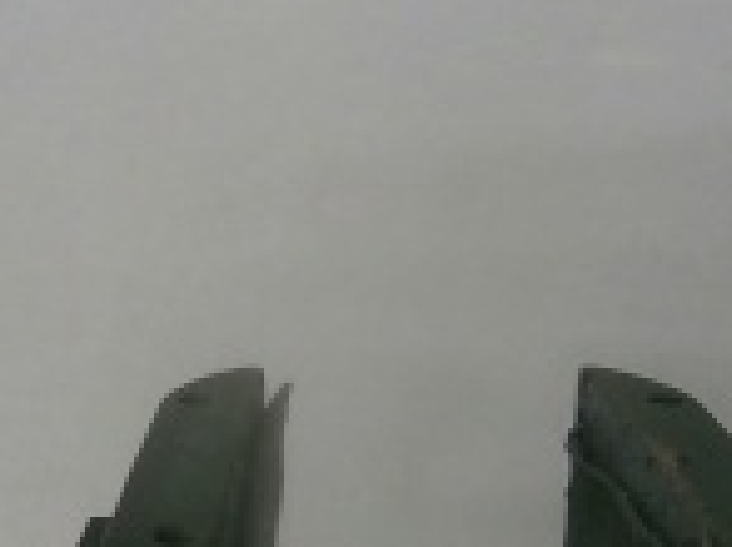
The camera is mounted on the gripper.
the spot at pixel 575,101 camera distance (millimeters) = 180
depth of the spot at pixel 12,335 (millimeters) = 193
Distance (the spot at pixel 495,181, the spot at pixel 196,370) (millimeters) = 57
camera depth of the spot at pixel 196,370 (millimeters) = 175
